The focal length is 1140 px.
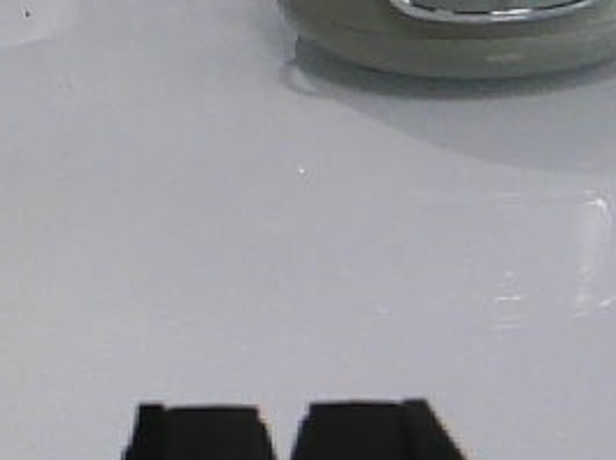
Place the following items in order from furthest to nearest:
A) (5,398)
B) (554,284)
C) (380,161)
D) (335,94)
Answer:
(335,94), (380,161), (554,284), (5,398)

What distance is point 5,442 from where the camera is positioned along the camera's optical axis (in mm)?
390

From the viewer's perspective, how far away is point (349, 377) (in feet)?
1.311

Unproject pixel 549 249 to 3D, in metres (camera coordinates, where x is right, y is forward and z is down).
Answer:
(0.096, 0.460, 0.008)

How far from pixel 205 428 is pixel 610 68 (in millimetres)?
549

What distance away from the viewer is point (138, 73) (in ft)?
2.184

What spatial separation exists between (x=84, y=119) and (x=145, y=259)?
15.7cm

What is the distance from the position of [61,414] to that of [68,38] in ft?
1.248

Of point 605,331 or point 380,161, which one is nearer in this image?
point 605,331

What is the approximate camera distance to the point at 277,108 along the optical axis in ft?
1.997

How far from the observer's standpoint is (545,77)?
0.616m

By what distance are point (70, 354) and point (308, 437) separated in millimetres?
328

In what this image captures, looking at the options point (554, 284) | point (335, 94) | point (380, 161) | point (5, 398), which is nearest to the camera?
point (5, 398)

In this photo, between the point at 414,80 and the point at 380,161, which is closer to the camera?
the point at 380,161

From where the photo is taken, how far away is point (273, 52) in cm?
67.8

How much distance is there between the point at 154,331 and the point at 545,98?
0.261 m

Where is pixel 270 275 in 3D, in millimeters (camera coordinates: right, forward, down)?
(-15, 462, 18)

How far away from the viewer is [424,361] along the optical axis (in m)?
0.404

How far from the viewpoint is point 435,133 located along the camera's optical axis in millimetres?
567

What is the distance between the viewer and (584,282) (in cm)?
43.9

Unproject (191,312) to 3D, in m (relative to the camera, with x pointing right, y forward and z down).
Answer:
(-0.045, 0.445, 0.032)

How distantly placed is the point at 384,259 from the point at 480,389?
0.291ft

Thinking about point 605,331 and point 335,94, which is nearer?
point 605,331
